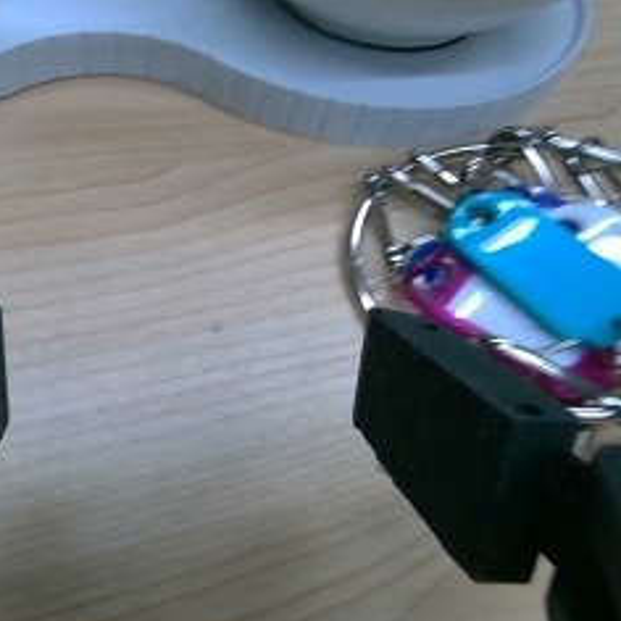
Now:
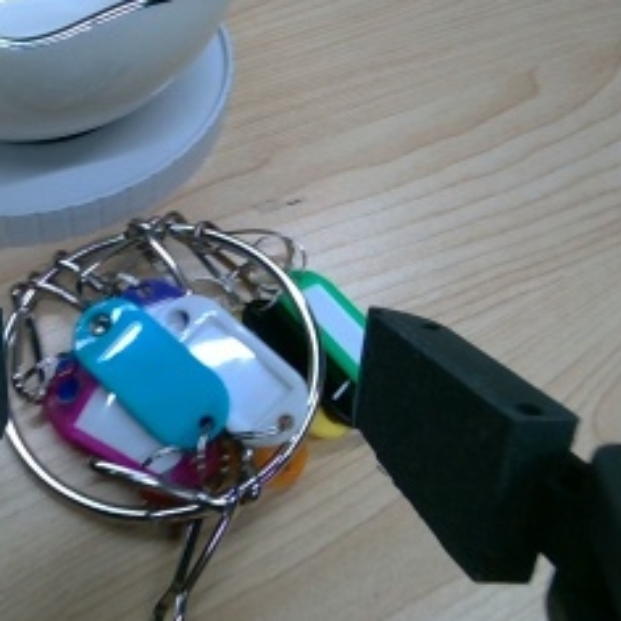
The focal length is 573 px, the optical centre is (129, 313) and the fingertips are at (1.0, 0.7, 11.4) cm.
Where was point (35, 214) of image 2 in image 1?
[395, 110]
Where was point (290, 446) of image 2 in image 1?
out of view
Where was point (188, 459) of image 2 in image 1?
[599, 357]
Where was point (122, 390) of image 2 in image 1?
[512, 281]
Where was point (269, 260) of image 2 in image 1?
out of view
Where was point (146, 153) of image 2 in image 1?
[502, 74]
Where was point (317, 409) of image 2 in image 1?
out of view
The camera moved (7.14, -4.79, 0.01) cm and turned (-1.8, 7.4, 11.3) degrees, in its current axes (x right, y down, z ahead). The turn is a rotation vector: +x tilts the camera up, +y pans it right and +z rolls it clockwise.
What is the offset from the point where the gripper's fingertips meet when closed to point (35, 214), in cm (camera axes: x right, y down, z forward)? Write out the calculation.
In image 1: (395, 110)
Lens distortion: small
With the camera's turn undone = (395, 110) rotated by (1.8, -7.4, -11.3) degrees = (269, 59)
Parallax in x = 269 - 35 = 234 px
Pixels from centre = 269 - 129 = 140 px
Depth = (focal length * move right - pixels from centre * move ahead) / parallax = (573 * 7.14 - 140 * 0.01) / 234 = (4091.22 - 1.4) / 234 = 4089.82 / 234 = 17.5 cm
Right of the camera = (x - centre x) * depth / focal length = (35 - 129) * 17.5 / 573 = -2.9 cm
Down from the camera = (y - centre y) * depth / focal length = (214 - 313) * 17.5 / 573 = -3.0 cm
From the fingertips = (right, down, depth) - fingertips = (-2.9, -3.0, 17.5) - (1.0, 0.7, 11.4) = (-3.9, -3.7, 6.1) cm
Between the fingers? no
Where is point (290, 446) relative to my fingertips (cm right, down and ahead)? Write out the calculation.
In image 1: out of view, so can't triangulate
Depth: about 13.7 cm
Right of the camera = (x - centre x) * depth / focal length = (290 - 129) * 13.7 / 573 = 3.8 cm
Down from the camera = (y - centre y) * depth / focal length = (446 - 313) * 13.7 / 573 = 3.2 cm
From the fingertips = (right, down, depth) - fingertips = (3.8, 3.2, 13.7) - (1.0, 0.7, 11.4) = (2.8, 2.5, 2.3) cm
Between the fingers? no
